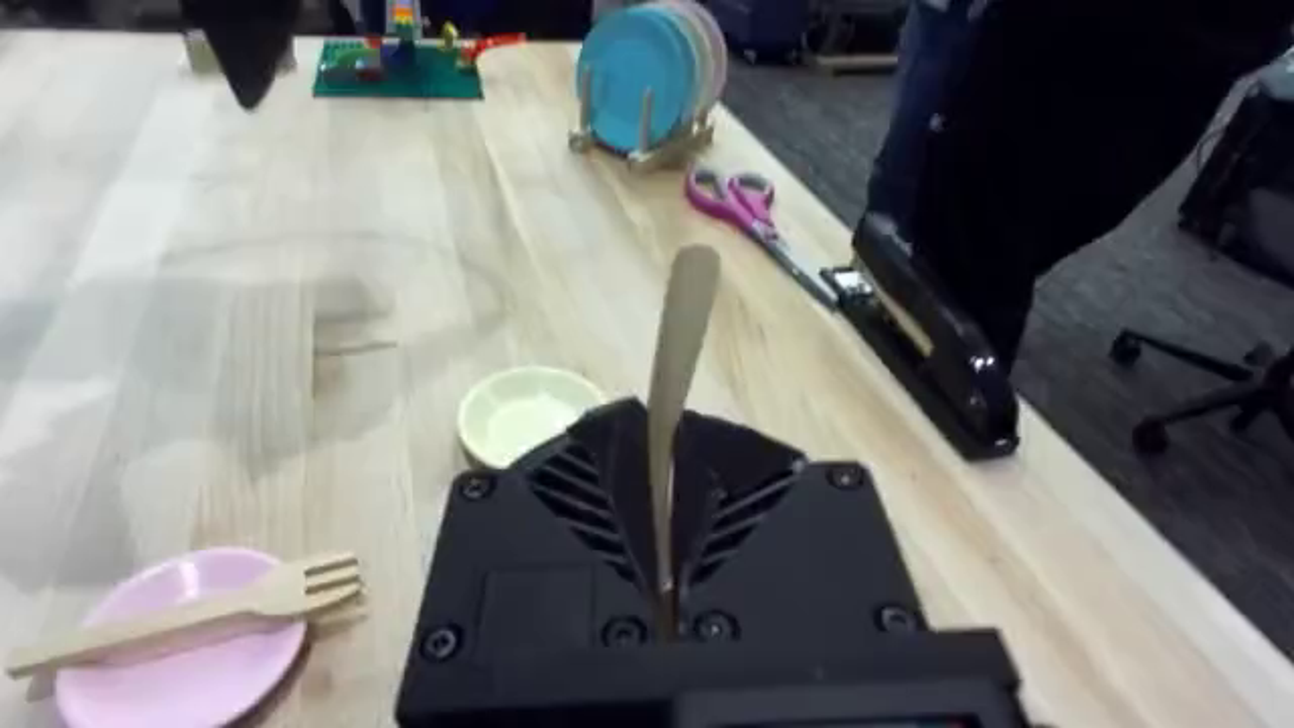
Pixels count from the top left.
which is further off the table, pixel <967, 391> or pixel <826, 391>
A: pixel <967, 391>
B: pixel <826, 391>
A
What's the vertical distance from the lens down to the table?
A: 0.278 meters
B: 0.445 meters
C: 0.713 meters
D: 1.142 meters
A
